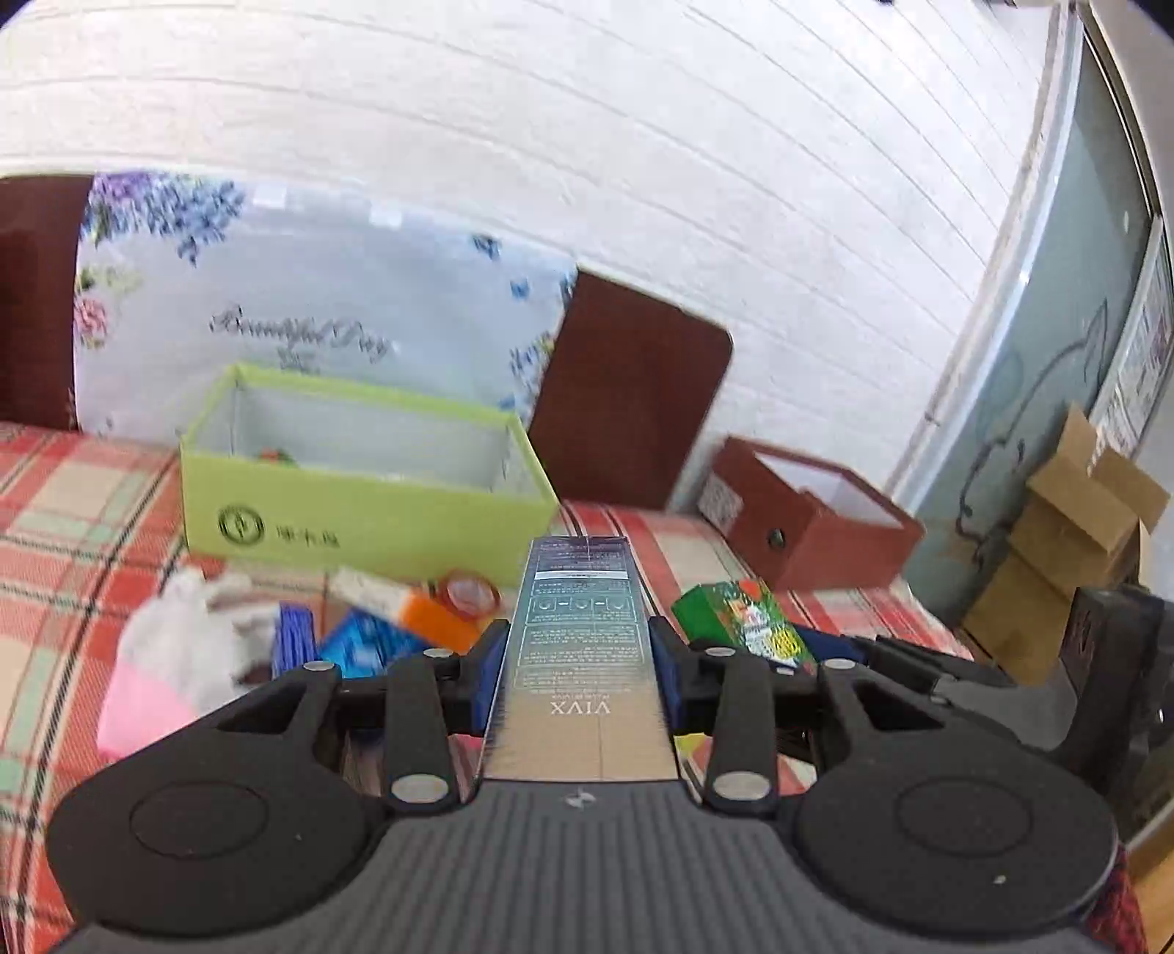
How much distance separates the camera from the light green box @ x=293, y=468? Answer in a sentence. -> The distance from the camera to the light green box @ x=293, y=468 is 0.32 m.
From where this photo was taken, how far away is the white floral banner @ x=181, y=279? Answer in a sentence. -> Looking through the camera, the white floral banner @ x=181, y=279 is about 0.35 m away.
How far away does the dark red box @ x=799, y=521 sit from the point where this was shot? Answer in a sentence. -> Seen from the camera, the dark red box @ x=799, y=521 lies at a depth of 0.55 m.
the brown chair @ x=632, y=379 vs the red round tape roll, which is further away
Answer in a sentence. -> When the brown chair @ x=632, y=379 and the red round tape roll are compared by camera distance, the farther is the brown chair.
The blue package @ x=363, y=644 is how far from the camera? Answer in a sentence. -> The camera sees the blue package @ x=363, y=644 at a depth of 0.27 m.
